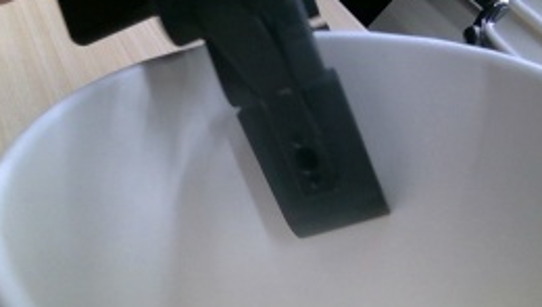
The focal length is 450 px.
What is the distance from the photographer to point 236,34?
75 mm

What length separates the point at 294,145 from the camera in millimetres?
98

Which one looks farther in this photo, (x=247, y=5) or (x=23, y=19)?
(x=23, y=19)

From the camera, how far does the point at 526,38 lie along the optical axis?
162 mm

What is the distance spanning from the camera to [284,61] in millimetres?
83

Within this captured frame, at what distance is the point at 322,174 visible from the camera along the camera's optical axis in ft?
0.322

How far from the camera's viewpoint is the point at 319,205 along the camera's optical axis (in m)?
0.094

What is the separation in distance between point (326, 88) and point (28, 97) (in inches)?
6.64

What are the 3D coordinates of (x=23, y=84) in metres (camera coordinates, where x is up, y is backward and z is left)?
(0.033, -0.209, 0.117)

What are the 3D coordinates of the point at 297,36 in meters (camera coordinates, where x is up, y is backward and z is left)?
(0.021, -0.081, -0.005)

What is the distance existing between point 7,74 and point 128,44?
0.084 metres

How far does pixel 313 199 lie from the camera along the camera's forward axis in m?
0.095

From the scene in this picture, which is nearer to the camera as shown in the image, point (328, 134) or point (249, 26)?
point (249, 26)

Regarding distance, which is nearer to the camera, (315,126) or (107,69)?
(315,126)

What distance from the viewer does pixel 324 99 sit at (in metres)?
0.093

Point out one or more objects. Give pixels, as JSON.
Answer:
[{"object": "cup", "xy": [399, 226]}]

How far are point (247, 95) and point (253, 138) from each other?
11mm
